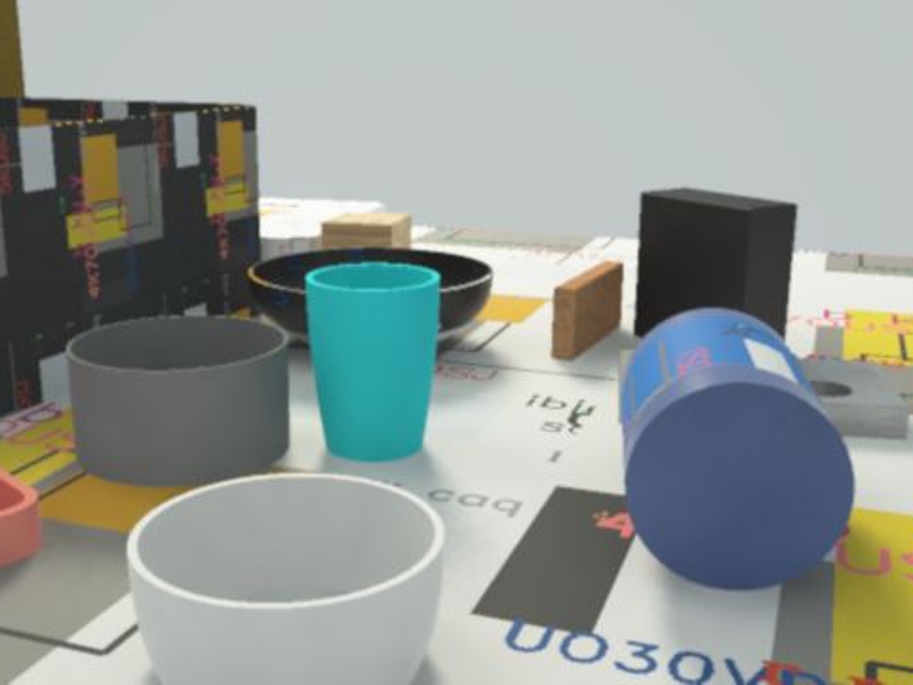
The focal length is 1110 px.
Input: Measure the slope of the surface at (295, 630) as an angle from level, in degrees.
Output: 89
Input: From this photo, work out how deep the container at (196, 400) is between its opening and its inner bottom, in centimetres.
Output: 3
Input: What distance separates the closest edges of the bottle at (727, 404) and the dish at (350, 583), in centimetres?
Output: 6
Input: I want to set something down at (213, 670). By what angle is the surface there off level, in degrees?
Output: 82
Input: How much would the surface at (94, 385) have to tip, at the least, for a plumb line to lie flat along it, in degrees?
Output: 0
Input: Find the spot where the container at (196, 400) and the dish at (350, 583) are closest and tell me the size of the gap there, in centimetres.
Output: 8
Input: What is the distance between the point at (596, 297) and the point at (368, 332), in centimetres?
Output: 19
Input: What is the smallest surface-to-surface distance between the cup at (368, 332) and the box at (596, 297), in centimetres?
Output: 11
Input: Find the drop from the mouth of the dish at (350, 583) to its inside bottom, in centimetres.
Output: 3
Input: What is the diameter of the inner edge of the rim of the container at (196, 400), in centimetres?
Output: 7
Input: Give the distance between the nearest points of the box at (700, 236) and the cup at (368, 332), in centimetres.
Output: 16
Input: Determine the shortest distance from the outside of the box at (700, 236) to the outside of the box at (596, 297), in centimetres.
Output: 1
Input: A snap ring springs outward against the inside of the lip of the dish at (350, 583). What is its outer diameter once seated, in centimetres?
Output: 7
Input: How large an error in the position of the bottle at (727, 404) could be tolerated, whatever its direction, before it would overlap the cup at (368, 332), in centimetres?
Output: 7
